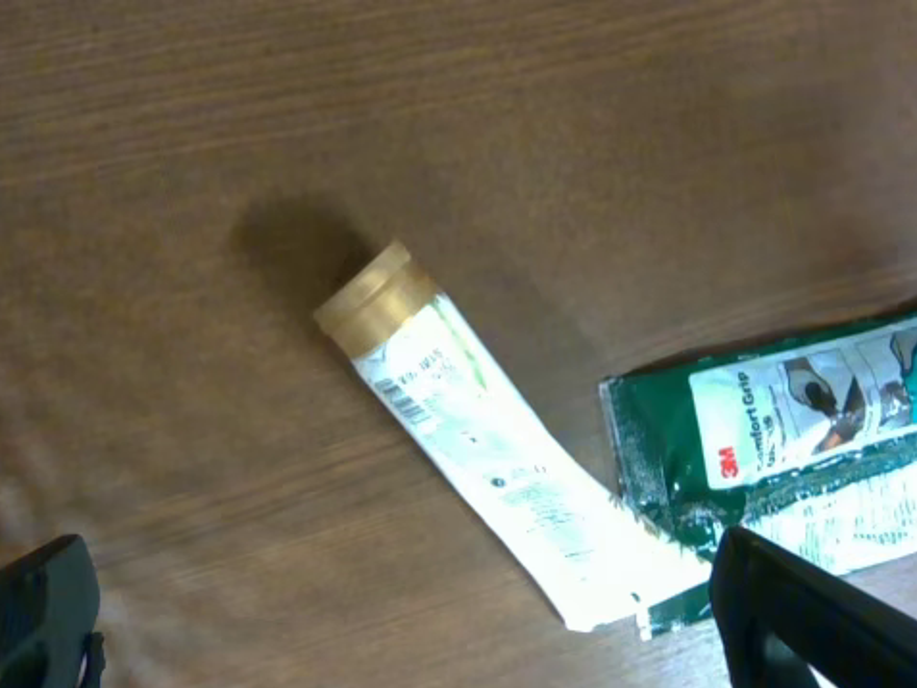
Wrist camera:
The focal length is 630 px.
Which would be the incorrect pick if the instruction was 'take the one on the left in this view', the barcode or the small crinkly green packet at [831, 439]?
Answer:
The small crinkly green packet.
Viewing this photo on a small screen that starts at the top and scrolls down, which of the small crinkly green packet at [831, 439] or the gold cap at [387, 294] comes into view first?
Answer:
The gold cap.
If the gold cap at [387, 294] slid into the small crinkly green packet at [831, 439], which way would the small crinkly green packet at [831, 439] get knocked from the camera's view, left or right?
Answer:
Right.
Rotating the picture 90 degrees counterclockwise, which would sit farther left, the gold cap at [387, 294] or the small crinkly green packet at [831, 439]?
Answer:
The gold cap.
